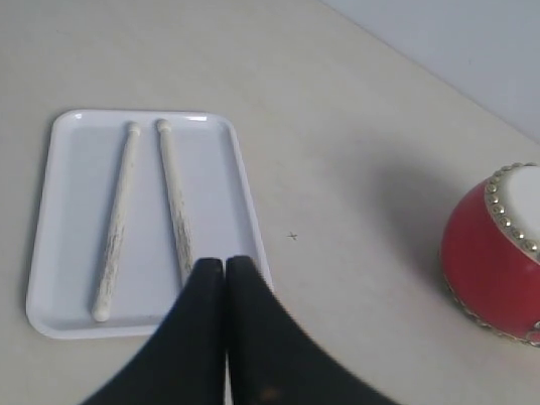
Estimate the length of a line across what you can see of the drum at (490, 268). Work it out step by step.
True size ≈ 12.5 cm
Edges: (490, 176), (490, 328)
Size in the image = 328 − 176 = 152 px
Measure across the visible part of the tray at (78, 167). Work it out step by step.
True size ≈ 19.6 cm
Edges: (36, 224), (257, 224)
Size in the image = 257 − 36 = 221 px
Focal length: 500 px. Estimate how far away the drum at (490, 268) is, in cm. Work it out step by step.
Depth = focal length × true size / size in the image = 500 × 12.5 / 152 = 41.1 cm
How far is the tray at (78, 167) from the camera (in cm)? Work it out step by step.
Depth = focal length × true size / size in the image = 500 × 19.6 / 221 = 44.3 cm
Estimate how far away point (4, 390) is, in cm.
34.0
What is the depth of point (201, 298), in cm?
9.5
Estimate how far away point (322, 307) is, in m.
0.419
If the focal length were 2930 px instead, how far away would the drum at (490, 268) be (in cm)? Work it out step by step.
Depth = focal length × true size / size in the image = 2930 × 12.5 / 152 = 241.0 cm
